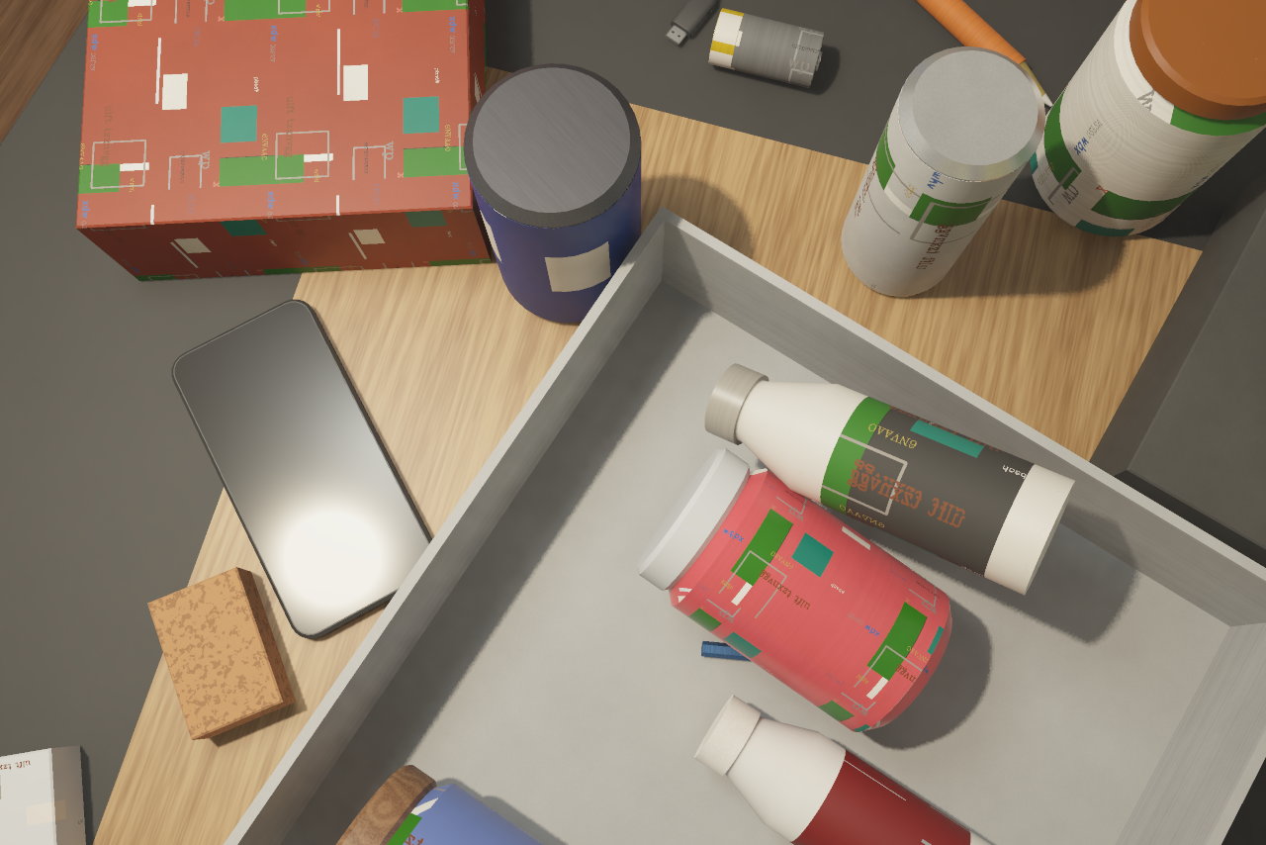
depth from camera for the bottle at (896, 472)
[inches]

~16.8 in

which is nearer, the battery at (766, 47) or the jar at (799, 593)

the jar

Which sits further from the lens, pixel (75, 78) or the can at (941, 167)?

pixel (75, 78)

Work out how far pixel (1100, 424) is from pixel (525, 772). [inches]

~11.7 in

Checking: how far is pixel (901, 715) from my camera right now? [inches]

~19.9 in

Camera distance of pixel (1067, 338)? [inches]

~21.4 in

